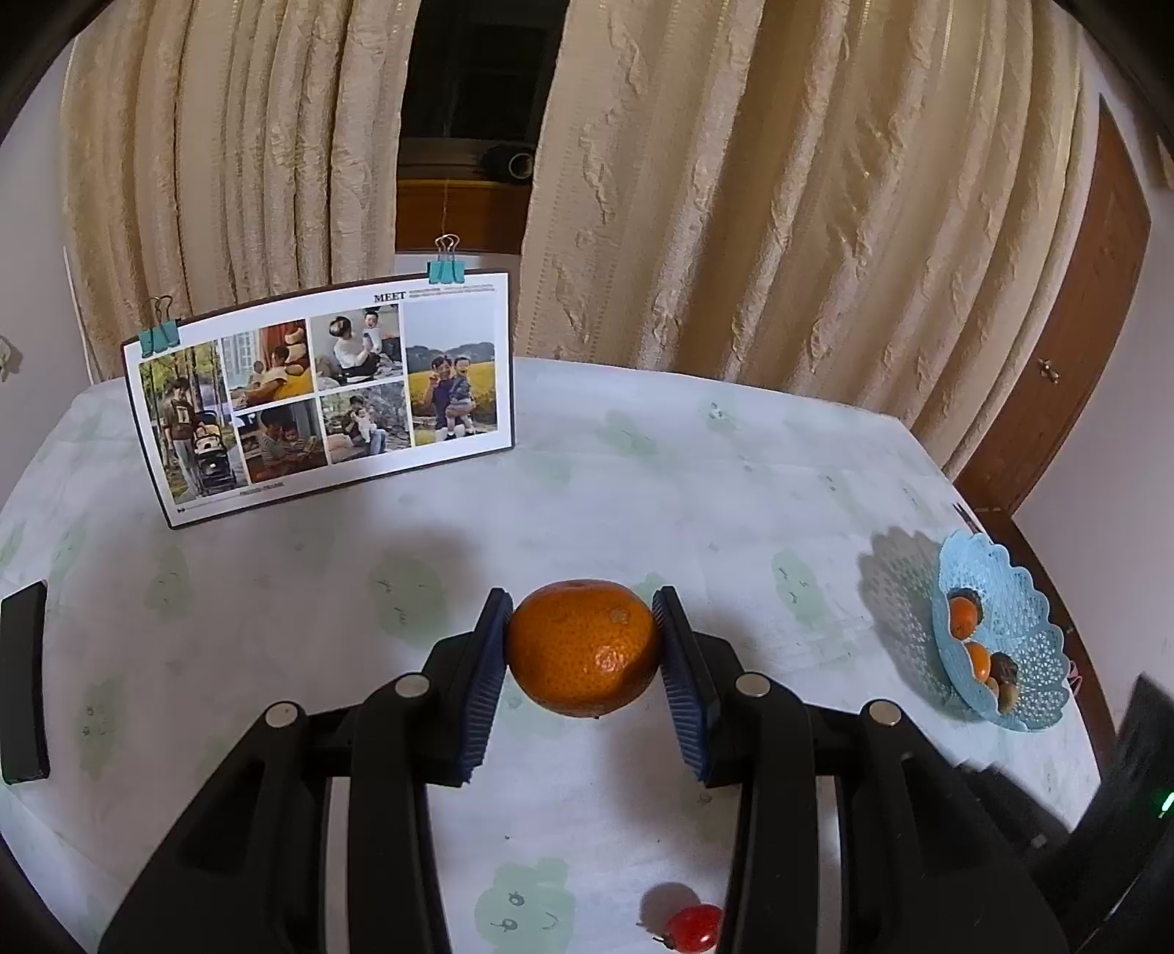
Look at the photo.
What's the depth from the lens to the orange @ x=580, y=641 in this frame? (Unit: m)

0.094

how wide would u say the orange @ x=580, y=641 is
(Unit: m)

0.036

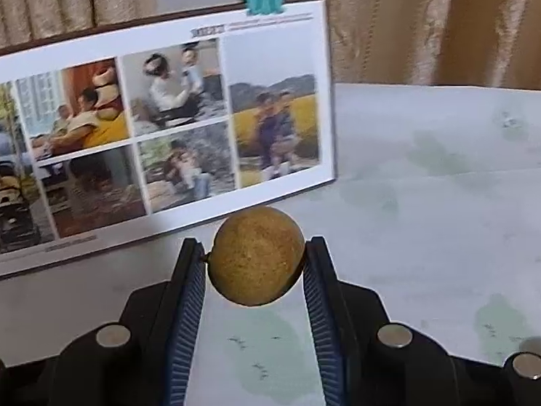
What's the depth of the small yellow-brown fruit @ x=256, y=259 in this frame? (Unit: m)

0.112

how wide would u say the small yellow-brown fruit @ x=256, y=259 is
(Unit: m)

0.024

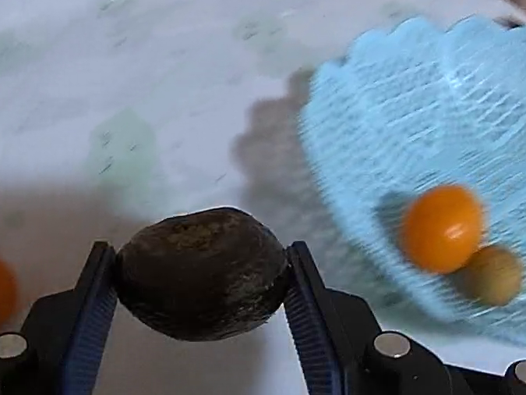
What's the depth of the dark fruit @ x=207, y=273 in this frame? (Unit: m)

0.102

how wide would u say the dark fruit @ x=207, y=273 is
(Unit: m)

0.040

